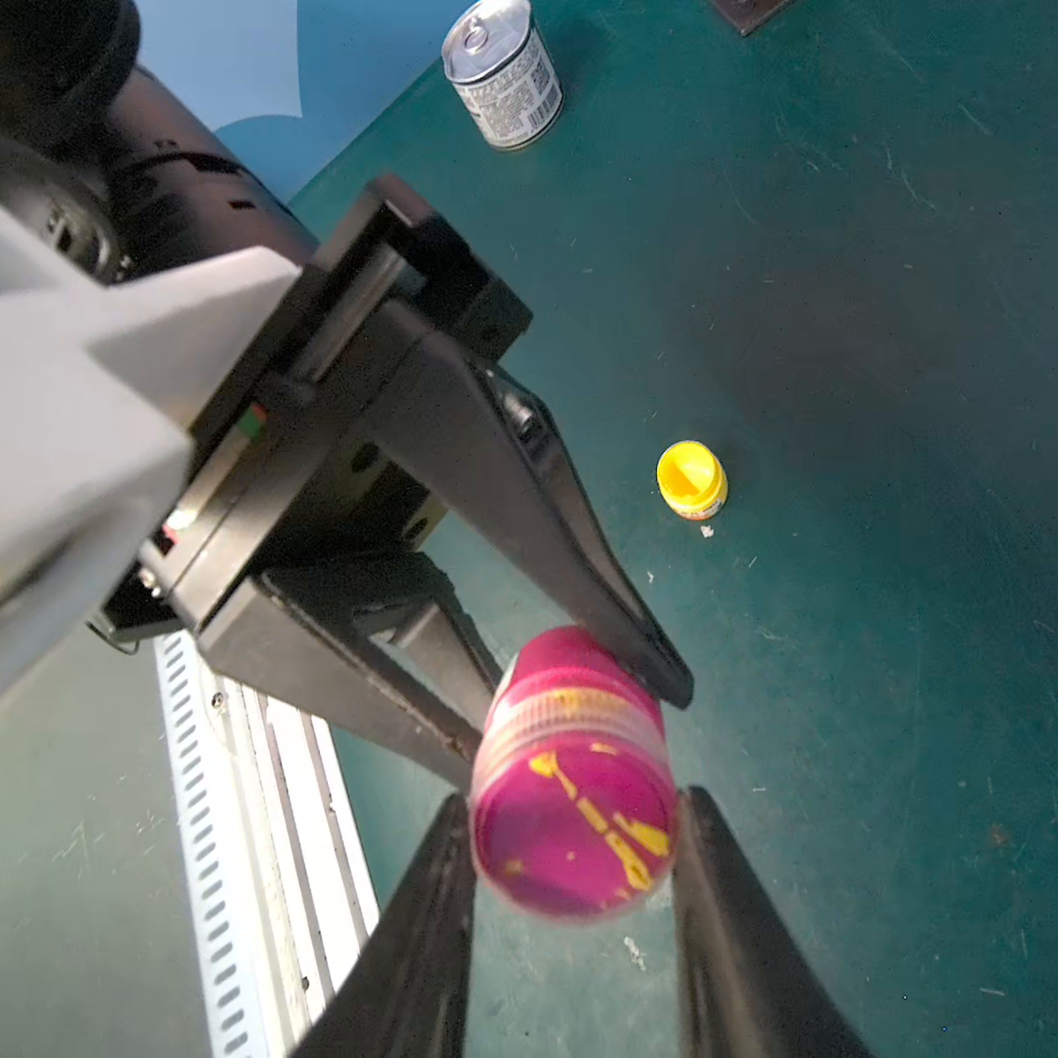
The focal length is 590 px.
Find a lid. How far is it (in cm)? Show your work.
Pixel: (572, 831)
Endpoints: (473, 773), (672, 773)
Size in pixels = 672 − 473 = 199 px
Actual size ≈ 3.0 cm
Distance = focal length × actual size ÷ size in pixels = 590 × 3.0 ÷ 199 = 8.9 cm
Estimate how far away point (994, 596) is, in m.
0.266
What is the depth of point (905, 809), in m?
0.256
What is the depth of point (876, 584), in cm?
28.6
